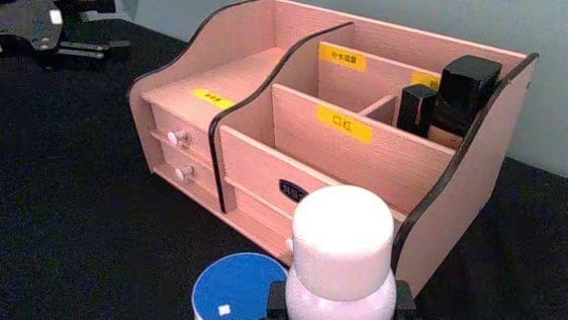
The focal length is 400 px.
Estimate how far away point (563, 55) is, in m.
0.366
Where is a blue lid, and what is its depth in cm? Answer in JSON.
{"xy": [232, 289], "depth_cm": 22.0}
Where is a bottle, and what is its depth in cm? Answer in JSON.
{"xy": [340, 286], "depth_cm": 12.4}
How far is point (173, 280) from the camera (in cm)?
29.2
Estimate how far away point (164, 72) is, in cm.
36.5
